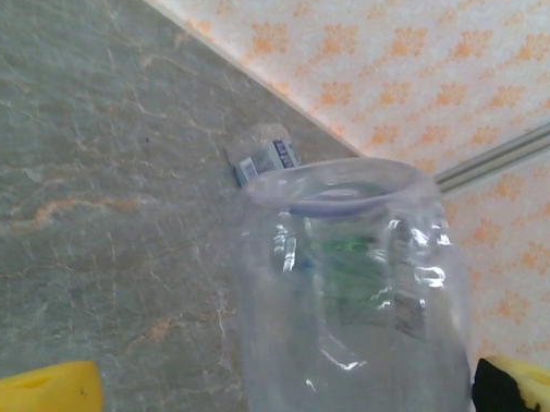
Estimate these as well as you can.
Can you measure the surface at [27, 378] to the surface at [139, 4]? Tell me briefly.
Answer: ~45 cm
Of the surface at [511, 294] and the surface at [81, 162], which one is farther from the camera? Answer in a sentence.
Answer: The surface at [511, 294] is the more distant one.
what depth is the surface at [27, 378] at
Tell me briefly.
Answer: About 8 cm.
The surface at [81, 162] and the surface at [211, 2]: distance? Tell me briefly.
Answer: Estimated: 29 cm.
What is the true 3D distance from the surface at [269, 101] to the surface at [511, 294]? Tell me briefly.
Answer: Roughly 53 cm in a straight line.
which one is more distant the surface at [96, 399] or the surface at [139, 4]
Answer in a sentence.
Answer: The surface at [139, 4] is further away.
